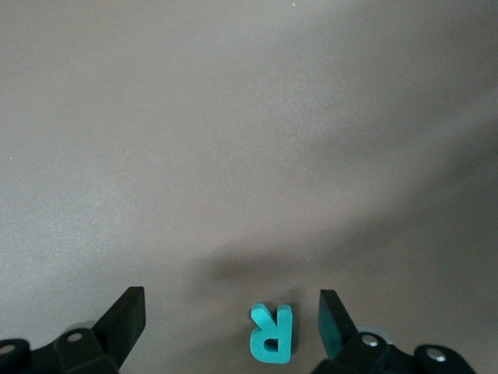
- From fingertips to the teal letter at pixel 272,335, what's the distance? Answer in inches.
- Around 1.5 inches, I'd say.
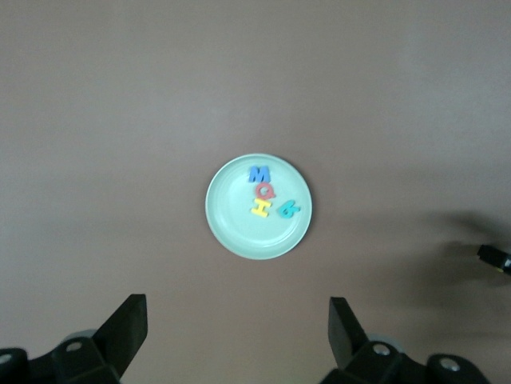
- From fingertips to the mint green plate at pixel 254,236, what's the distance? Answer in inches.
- Around 17.5 inches, I'd say.
